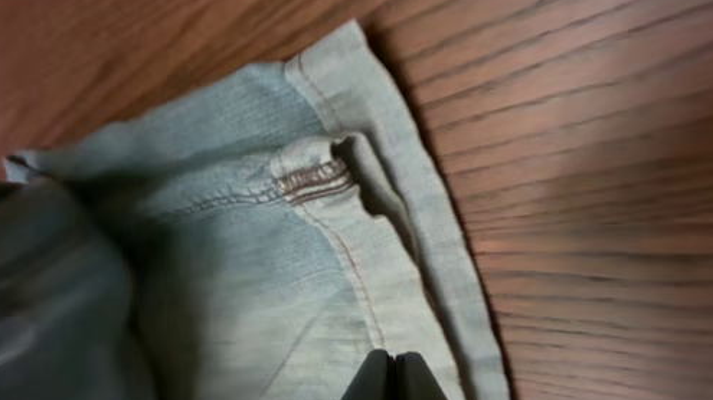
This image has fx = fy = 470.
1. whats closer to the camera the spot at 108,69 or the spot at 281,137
the spot at 281,137
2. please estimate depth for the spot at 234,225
approx. 22.6 centimeters
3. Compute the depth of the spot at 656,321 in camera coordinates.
approx. 14.9 centimeters
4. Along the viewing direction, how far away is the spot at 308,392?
approx. 23.3 centimeters
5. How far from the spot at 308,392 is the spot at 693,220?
approx. 18.4 centimeters
